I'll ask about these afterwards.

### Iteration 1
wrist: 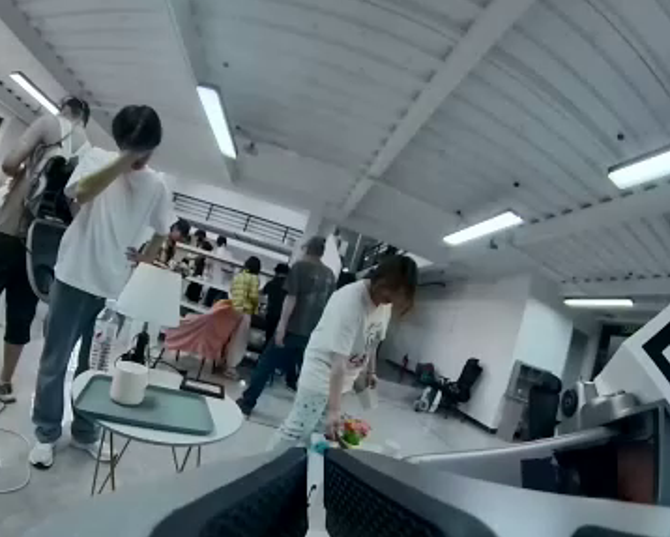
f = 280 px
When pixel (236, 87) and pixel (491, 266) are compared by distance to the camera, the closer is pixel (236, 87).
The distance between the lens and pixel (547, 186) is two hundred forty-eight centimetres.

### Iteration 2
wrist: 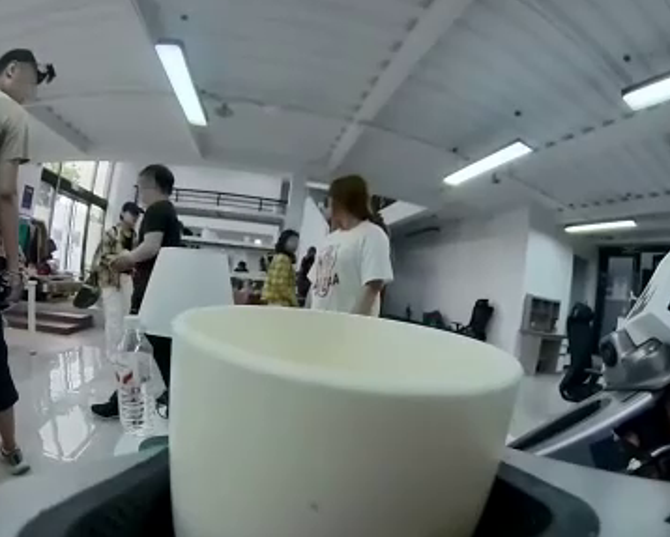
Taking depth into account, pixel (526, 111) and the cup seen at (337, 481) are three hundred thirty-four centimetres apart.
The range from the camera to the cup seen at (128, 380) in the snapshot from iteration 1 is fifty-four centimetres.
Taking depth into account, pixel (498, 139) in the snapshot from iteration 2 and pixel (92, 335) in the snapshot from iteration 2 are five hundred thirty-six centimetres apart.
